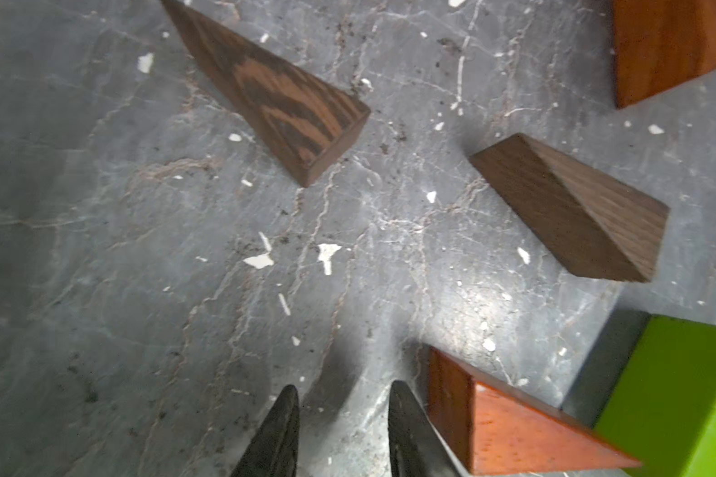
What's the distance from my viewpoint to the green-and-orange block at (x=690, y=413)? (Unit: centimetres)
Roughly 10.2 cm.
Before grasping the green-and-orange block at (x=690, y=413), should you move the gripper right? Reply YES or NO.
YES.
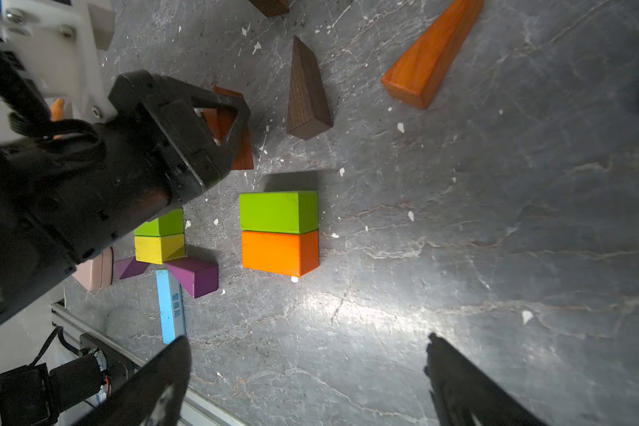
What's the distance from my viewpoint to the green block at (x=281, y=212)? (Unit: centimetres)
Roughly 18.6 cm.
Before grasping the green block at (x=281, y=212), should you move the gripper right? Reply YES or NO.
NO.
